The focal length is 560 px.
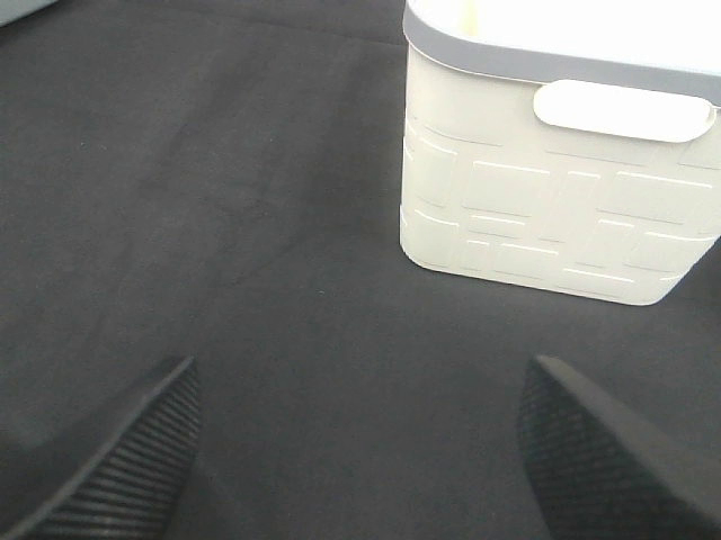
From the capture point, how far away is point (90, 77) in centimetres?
62.8

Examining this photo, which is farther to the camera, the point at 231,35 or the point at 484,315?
the point at 231,35

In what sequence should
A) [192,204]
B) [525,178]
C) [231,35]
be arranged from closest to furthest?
[525,178] → [192,204] → [231,35]

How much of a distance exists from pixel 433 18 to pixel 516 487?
0.281 meters

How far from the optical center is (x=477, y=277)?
1.481 ft

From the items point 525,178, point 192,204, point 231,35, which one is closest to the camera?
point 525,178

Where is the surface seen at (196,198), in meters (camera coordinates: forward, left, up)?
(0.514, 0.150, 0.048)

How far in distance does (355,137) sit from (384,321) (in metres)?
0.227

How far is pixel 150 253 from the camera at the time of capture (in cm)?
47.0

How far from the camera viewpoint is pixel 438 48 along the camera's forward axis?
29.7 centimetres

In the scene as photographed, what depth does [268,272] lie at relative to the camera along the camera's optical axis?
0.460 metres

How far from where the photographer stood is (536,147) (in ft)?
1.096

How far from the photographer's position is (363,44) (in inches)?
27.45

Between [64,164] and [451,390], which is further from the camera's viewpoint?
[64,164]

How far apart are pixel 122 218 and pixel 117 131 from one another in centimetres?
12.5

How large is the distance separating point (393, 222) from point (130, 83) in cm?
34.6

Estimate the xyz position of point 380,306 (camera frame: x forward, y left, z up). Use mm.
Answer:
(440, -15, -44)

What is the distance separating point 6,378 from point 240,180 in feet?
0.806

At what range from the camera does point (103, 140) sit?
0.562 m

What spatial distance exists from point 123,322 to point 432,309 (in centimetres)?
23.4

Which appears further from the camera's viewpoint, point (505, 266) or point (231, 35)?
point (231, 35)

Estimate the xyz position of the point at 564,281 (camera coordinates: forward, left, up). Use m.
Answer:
(0.431, -0.155, -0.024)

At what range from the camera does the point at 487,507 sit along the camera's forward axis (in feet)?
1.126
